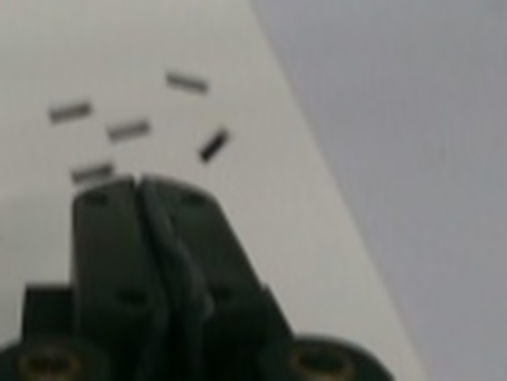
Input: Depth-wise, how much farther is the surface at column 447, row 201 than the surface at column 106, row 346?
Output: 4.2 inches
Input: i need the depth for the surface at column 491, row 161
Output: 7.6 inches
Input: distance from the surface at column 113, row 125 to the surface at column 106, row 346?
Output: 2.7 inches
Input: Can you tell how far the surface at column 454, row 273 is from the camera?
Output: 7.0 inches
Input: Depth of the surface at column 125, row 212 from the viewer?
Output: 3.9 inches
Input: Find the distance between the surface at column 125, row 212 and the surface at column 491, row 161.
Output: 4.6 inches
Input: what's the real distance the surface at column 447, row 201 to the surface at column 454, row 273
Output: 0.7 inches
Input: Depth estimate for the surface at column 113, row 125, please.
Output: 5.6 inches
